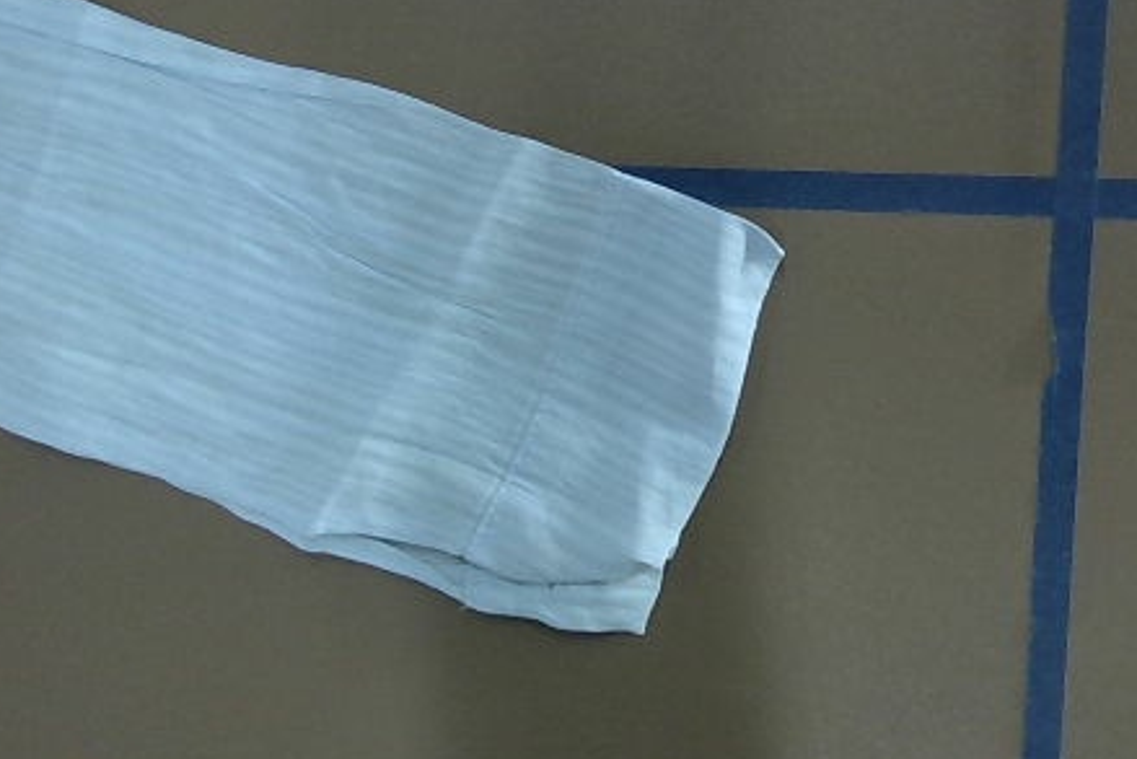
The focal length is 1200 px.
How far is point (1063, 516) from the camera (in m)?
0.311
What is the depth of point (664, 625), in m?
0.324
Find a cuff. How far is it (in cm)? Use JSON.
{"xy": [612, 379], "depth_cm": 31.8}
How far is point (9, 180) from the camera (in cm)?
33.0
